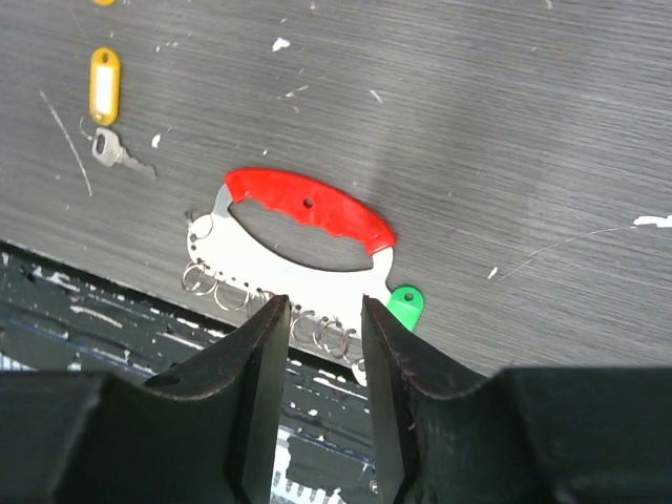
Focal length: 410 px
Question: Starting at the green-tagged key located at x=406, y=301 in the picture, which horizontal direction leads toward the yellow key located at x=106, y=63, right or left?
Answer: Left

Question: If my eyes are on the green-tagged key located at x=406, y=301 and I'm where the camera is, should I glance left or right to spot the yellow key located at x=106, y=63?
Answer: Left

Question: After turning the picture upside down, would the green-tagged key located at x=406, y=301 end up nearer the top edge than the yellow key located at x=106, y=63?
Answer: Yes

